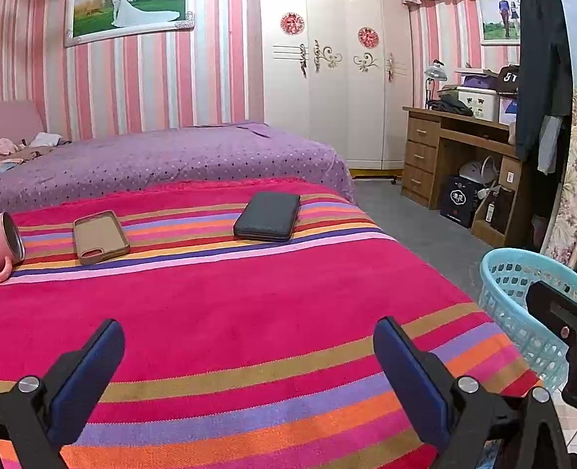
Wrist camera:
Input: In terms of distance to the camera, which is greater: the point at 99,8 or the point at 273,168?
Output: The point at 99,8
Input: If you stretched a string from the point at 273,168 straight to the point at 99,8, how long would it be (m)?
Output: 2.75 metres
Input: Need to know if the point at 488,326 is further from the camera than the point at 362,94.
Output: No
Input: Which one's nearer, the point at 449,221 or the point at 354,53?
Output: The point at 449,221
Input: The point at 362,94 from the point at 488,326, distance (m)?
Output: 2.76 metres
Input: quick q: the point at 332,138 under 2 metres from the cam?
Output: No
Input: Measure how far the point at 332,138 and the point at 449,221 are from each other. (in m)
Output: 1.28 metres
